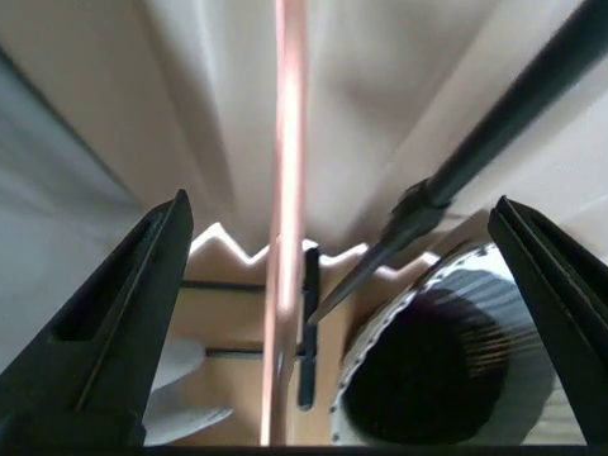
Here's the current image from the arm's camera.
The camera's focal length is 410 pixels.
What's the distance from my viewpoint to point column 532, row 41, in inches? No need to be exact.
Roughly 15 in from the viewpoint.
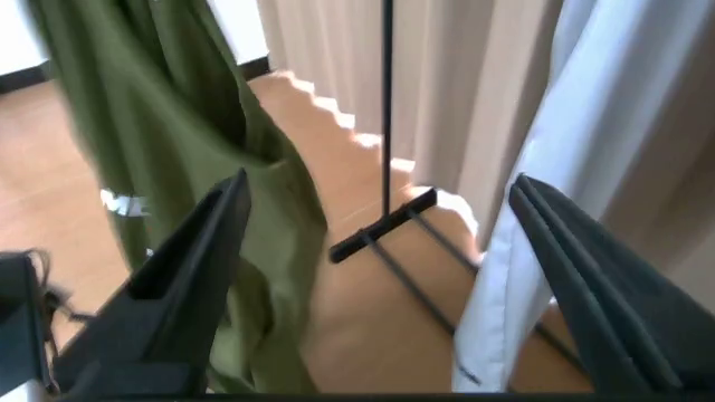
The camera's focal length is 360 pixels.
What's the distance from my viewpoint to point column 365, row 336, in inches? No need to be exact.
Roughly 31 in from the viewpoint.
